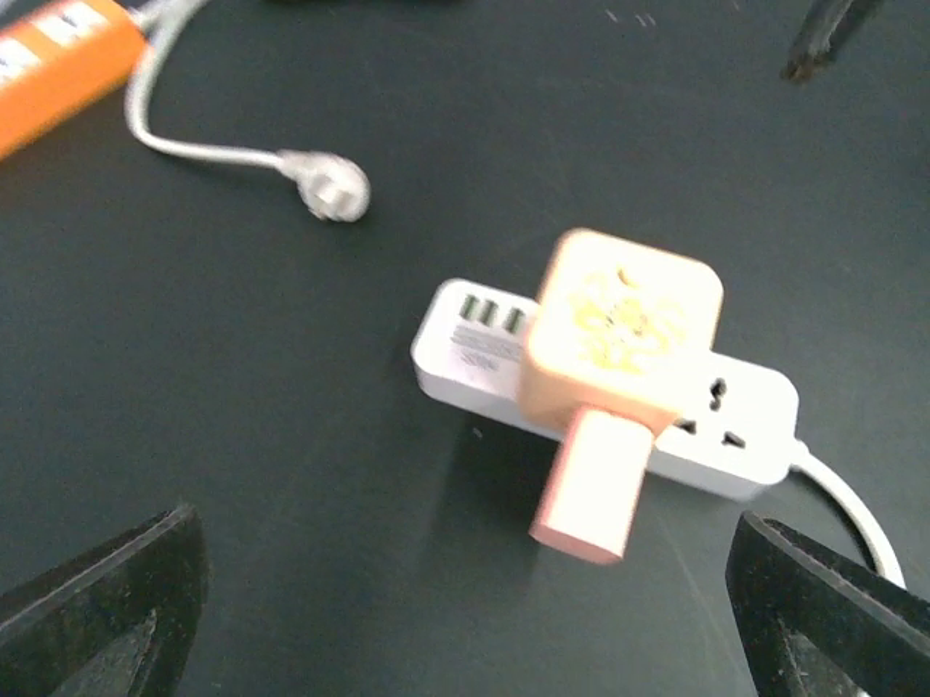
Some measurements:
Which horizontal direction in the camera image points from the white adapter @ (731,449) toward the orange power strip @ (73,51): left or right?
Left.
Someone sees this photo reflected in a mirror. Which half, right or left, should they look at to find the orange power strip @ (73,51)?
Right.
